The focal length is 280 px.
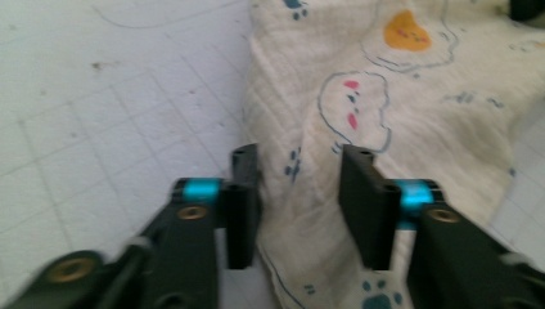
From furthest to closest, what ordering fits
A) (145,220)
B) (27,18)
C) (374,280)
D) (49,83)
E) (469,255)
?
(27,18) > (49,83) > (145,220) > (374,280) > (469,255)

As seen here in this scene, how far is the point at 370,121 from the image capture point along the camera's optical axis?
132 millimetres

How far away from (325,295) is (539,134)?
0.158 meters

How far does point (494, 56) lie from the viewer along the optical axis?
183 mm

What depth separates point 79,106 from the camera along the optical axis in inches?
5.15

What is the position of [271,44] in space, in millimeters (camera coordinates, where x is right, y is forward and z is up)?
(0, 130, 51)

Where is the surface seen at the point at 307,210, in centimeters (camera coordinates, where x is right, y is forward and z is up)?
(1.2, 9.5, -1.9)

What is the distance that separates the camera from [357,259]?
89 mm

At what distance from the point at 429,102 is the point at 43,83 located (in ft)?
0.645

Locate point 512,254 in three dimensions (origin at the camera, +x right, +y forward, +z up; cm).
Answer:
(4.8, 5.5, -2.0)

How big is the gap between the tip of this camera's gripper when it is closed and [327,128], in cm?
2.4

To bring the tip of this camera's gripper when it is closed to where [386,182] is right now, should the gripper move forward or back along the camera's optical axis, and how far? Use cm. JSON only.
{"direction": "back", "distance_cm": 3.8}

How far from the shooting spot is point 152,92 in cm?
14.0

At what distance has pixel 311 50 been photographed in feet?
0.469

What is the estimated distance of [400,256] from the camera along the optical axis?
0.090m

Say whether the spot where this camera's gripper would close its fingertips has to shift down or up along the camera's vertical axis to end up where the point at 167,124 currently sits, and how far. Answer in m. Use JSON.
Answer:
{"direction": "up", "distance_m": 0.022}

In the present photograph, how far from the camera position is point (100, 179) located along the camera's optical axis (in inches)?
4.45

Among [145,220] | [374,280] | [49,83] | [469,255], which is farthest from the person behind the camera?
[49,83]

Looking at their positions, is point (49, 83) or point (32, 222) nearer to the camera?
point (32, 222)

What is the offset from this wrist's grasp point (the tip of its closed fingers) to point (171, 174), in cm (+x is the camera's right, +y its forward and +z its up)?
(-5.2, 0.4, -0.1)

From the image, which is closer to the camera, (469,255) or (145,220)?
(469,255)

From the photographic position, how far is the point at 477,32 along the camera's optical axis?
197 millimetres

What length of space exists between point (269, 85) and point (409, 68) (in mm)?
100

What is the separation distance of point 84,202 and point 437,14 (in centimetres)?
24.2

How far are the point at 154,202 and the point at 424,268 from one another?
0.094 metres

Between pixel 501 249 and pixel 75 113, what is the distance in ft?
0.527
